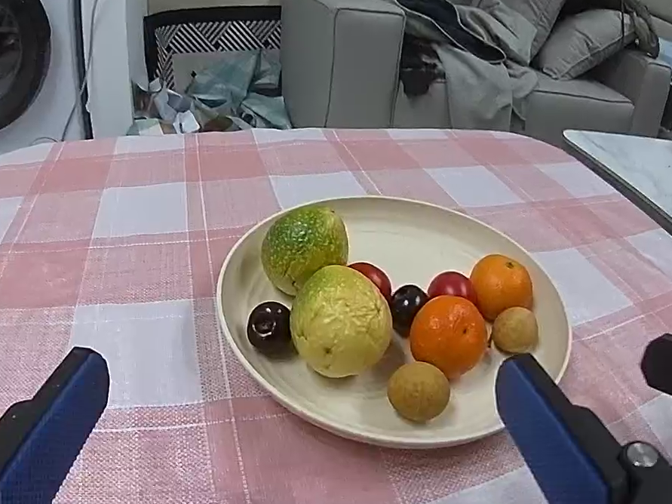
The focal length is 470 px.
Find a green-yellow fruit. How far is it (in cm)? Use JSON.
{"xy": [340, 311], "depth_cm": 19.6}
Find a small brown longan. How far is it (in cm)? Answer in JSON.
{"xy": [419, 390], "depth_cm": 18.4}
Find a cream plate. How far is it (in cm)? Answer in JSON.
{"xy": [415, 240], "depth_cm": 31.8}
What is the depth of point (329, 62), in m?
1.091
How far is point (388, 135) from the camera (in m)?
0.508
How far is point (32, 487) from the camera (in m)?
0.065
